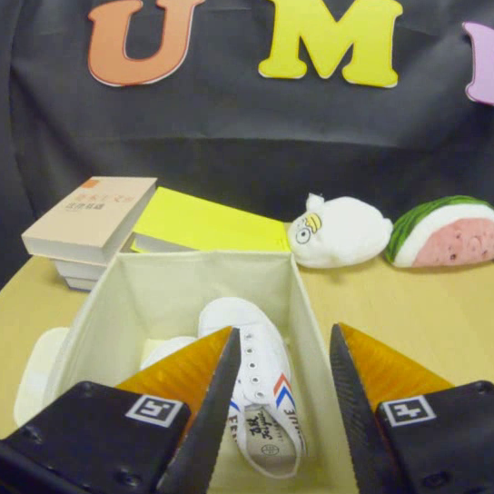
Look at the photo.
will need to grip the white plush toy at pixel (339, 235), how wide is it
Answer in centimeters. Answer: 18.1 centimeters
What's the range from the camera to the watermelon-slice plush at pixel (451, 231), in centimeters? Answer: 48.0 centimeters
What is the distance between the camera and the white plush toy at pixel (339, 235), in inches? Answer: 18.7 inches
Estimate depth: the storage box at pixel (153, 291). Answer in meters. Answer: 0.285 meters
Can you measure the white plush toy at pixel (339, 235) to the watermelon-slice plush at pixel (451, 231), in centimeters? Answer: 21.8 centimeters
